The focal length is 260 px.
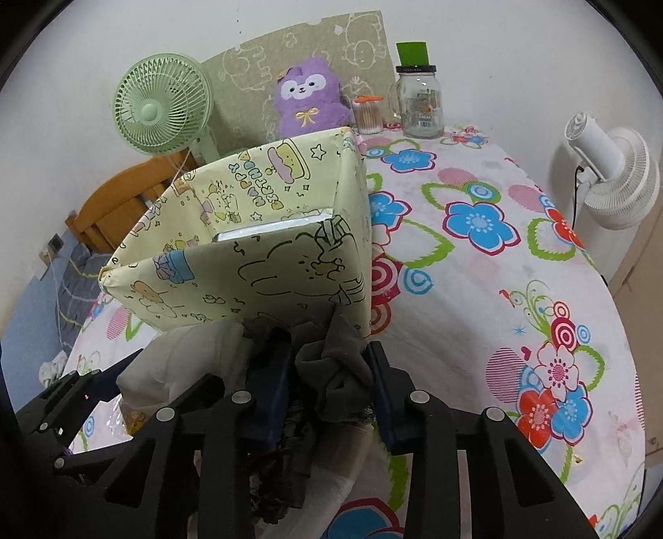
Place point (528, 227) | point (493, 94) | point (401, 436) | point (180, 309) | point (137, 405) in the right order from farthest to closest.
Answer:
point (493, 94), point (528, 227), point (180, 309), point (137, 405), point (401, 436)

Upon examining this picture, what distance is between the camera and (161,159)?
54.8cm

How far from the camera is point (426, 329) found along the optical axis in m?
0.163

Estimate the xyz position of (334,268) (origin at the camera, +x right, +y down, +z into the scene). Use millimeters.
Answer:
(2, -7, 113)

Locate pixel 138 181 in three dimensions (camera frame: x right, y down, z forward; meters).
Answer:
(-0.623, -0.334, 0.608)

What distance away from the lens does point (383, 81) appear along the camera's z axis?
1.352 ft

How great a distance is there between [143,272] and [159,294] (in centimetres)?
2.1

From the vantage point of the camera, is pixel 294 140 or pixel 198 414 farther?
pixel 294 140

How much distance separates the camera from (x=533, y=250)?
0.178 metres

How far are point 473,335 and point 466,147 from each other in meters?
0.346

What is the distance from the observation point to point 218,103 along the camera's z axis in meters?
0.469

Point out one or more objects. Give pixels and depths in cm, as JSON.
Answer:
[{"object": "dark grey cloth", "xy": [335, 365], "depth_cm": 10.0}]

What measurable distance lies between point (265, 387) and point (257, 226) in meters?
0.220

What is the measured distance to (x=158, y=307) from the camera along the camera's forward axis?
15.1 cm

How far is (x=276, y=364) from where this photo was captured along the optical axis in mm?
98

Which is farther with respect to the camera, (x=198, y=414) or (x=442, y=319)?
(x=442, y=319)

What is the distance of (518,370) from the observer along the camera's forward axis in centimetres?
12.4

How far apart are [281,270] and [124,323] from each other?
0.288 meters
